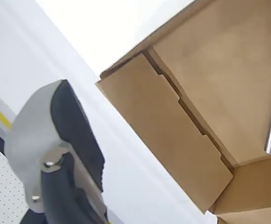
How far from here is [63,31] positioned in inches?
13.22

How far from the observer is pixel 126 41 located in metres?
0.293

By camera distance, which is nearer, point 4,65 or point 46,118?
point 46,118

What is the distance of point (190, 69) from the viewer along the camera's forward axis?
26.1 centimetres

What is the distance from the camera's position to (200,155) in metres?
0.288

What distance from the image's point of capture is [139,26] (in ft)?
0.898

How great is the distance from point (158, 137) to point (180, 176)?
0.051m

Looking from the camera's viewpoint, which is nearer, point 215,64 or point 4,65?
point 215,64

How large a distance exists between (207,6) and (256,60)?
0.231 ft

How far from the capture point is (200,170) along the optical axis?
11.17 inches

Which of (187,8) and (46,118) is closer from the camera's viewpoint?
(46,118)

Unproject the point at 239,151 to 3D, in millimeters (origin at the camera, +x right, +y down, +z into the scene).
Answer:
(129, 50, 290)

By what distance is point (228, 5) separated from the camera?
0.203 meters

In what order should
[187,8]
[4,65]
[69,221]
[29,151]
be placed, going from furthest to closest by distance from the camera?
[4,65]
[187,8]
[29,151]
[69,221]

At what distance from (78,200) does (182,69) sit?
211 mm

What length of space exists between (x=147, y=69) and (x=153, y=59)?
0.059ft

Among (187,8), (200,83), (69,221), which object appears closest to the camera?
(69,221)

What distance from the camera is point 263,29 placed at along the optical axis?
19.9cm

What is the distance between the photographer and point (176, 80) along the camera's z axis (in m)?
0.278

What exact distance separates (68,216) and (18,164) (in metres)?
0.033

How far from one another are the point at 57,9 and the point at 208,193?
11.66 inches

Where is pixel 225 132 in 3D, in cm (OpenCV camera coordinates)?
(10.8, 2.6, 28.6)

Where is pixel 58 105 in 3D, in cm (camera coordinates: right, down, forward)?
(-3.2, -0.3, 10.8)
